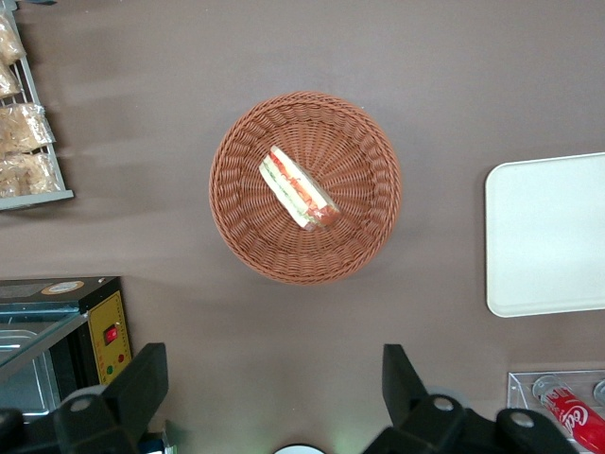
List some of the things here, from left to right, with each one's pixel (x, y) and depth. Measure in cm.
1. packaged bread: [20, 174], 59.1 cm
2. gray wire rack: [21, 69], 58.6 cm
3. packaged bread: [24, 128], 58.0 cm
4. black yellow toaster oven: [60, 337], 50.9 cm
5. wrapped sandwich: [306, 202], 49.7 cm
6. brown wicker basket: [342, 148], 58.3 cm
7. white rectangular tray: [545, 218], 60.0 cm
8. red soda bottle: [584, 425], 57.7 cm

